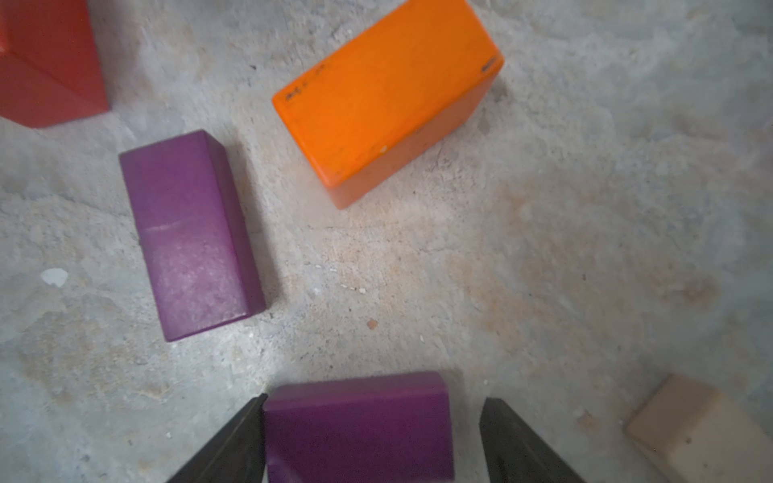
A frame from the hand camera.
Operator: Along the approach direction, how far must the gripper still advance to reach the orange block at (389, 96), in inches?
Robot: 0.8 inches.
Operator: In the image from the wrist camera, what shift lines the gripper up on the orange block at (389, 96), in inches?
Robot: 0.1 inches to the right; 3.5 inches up.
Operator: How far from the camera would you say the matte dark-purple brick at (360, 430) is, in inches?
Robot: 3.4 inches.
